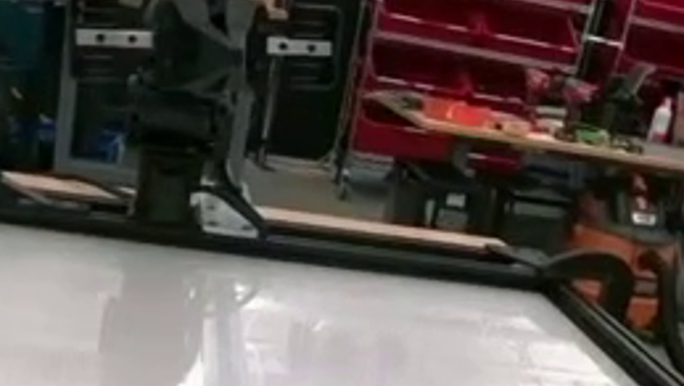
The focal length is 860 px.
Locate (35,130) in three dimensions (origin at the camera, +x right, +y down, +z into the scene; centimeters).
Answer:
(-96.2, -19.1, 267.9)

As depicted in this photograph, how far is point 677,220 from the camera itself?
3220 mm

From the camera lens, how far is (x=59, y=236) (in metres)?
0.704

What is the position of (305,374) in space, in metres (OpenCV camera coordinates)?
(-0.024, 0.116, 0.541)

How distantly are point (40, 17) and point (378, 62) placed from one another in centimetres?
149.7

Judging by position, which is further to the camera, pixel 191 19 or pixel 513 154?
pixel 513 154

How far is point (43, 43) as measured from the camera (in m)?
2.541

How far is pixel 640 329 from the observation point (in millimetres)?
3088

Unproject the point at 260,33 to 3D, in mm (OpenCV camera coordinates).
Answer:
(-54, -103, 572)

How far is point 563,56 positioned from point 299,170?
117.8cm

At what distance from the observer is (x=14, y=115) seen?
2.642 metres

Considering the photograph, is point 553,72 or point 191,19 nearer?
point 191,19

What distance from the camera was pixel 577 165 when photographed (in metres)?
3.250

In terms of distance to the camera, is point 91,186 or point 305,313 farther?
point 91,186

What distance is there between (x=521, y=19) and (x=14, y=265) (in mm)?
3244

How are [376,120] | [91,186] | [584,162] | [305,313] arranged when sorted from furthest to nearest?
[376,120] → [584,162] → [91,186] → [305,313]

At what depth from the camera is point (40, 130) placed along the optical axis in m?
2.683

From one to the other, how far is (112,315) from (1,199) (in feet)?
0.676

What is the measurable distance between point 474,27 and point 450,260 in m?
2.919

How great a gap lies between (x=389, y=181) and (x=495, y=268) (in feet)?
8.967

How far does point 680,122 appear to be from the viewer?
135.23 inches

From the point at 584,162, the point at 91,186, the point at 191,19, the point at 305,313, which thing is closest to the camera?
the point at 191,19

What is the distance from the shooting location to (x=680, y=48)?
3.728 metres
